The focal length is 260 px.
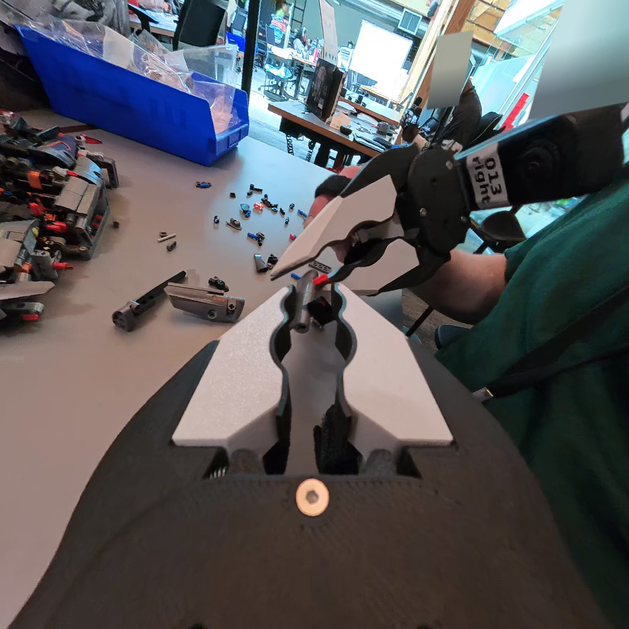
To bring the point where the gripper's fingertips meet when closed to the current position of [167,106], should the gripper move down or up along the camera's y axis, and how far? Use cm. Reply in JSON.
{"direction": "up", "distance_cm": 31.9}

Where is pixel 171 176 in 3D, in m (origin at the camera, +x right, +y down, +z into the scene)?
(-0.231, -0.224, 0.427)

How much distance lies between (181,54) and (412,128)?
5.669ft

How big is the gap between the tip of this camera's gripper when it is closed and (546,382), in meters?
0.19

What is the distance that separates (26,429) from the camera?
157 millimetres

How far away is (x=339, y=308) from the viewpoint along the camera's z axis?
0.12 meters

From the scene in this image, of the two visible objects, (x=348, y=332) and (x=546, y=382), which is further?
(x=546, y=382)

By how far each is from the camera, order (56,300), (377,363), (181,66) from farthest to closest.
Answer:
(181,66) → (56,300) → (377,363)

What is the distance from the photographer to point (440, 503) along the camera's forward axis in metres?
0.05

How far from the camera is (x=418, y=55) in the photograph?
4756 mm

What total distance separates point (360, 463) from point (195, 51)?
0.75 m

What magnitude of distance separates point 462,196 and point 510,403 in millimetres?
165

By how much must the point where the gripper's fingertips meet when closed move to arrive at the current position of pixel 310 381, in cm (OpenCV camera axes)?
(-0.4, 7.7, 8.9)

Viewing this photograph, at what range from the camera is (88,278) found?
0.801 ft

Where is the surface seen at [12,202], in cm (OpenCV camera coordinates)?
(-26.8, -9.9, 23.5)

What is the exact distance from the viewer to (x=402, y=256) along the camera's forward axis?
0.19 meters

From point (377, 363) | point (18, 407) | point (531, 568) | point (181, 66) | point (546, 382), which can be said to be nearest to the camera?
point (531, 568)

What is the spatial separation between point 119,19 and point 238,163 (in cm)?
37.2

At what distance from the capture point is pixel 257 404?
0.233ft

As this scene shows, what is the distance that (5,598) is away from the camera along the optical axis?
0.381ft

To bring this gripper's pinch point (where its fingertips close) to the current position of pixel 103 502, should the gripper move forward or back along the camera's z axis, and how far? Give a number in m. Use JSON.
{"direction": "back", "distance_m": 0.100}

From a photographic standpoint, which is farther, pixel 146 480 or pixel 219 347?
pixel 219 347

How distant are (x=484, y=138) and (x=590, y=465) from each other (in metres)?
2.18

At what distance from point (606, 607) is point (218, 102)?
2.586 feet

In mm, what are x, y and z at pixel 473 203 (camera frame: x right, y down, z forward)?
(120, -84, 199)

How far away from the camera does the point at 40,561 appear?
0.13m

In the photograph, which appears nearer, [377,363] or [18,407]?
[377,363]
